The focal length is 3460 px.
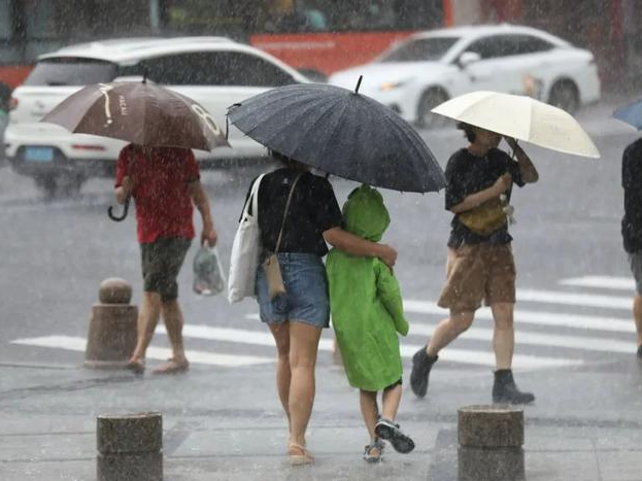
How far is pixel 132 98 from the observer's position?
21581mm

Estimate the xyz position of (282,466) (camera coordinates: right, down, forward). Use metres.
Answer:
(-0.19, 1.10, 16.88)

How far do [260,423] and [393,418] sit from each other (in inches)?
108

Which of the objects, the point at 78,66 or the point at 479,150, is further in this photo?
the point at 78,66

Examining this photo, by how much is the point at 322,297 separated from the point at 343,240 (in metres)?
0.40

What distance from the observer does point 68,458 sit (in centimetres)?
1735

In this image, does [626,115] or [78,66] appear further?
[78,66]

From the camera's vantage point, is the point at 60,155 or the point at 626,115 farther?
the point at 60,155

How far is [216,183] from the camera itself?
47.1 m

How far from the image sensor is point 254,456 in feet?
57.2

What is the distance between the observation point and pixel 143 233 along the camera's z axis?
22487 millimetres

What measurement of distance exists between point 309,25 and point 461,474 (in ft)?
143

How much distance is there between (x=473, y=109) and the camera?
19420 mm

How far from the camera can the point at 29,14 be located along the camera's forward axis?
176 feet

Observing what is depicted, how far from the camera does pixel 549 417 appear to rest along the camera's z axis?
64.9 feet

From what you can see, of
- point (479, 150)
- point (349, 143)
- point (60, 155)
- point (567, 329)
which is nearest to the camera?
point (349, 143)

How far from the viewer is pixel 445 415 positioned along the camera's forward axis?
20.1 meters

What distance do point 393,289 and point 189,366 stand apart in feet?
24.5

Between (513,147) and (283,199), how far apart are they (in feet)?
12.5

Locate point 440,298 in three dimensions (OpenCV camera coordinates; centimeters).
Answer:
(72, 35, 2080)

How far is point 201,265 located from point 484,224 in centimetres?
394

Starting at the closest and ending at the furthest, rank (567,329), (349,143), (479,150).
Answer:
(349,143) < (479,150) < (567,329)

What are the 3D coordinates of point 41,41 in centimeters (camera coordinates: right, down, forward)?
(-435, -310, 5382)
